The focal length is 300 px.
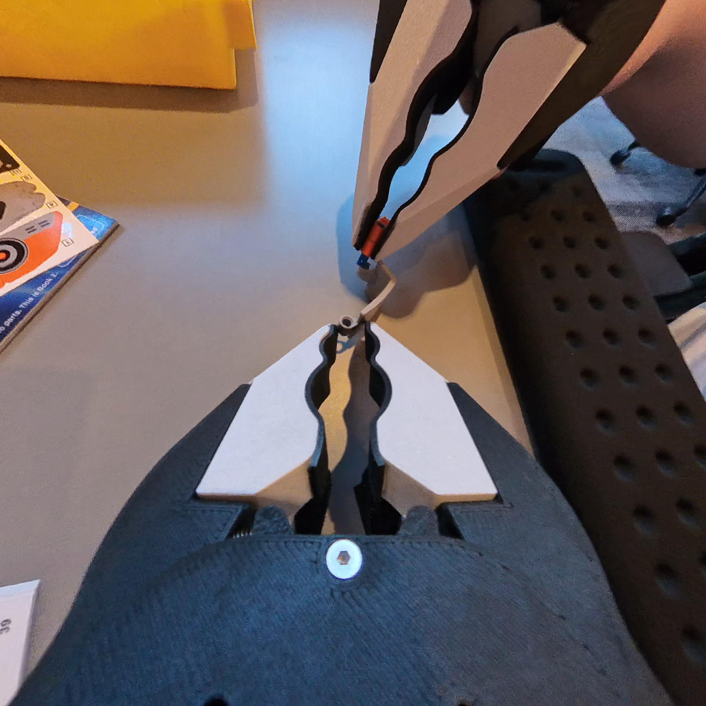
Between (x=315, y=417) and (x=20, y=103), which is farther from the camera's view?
(x=20, y=103)

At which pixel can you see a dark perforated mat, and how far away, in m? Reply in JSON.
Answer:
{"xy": [611, 363], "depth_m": 0.157}

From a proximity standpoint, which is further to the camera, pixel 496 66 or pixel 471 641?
pixel 496 66

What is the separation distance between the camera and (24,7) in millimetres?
163

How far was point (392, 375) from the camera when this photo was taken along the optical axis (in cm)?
9.9

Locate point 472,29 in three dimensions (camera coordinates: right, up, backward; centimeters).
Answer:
(4.4, 11.8, -10.8)

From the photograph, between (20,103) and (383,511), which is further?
(20,103)

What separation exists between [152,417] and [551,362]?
19.9 centimetres

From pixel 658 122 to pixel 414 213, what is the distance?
0.661ft

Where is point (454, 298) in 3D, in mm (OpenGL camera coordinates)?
(63, 34, -184)

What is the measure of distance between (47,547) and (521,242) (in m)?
0.271

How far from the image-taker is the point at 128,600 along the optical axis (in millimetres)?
49

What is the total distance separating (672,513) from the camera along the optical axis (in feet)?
0.438

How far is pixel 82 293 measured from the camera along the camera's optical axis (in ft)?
0.500

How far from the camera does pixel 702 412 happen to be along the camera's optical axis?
0.509 ft

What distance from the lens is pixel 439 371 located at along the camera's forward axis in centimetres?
16.5

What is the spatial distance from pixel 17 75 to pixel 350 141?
21.8 cm

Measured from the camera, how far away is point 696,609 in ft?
0.397
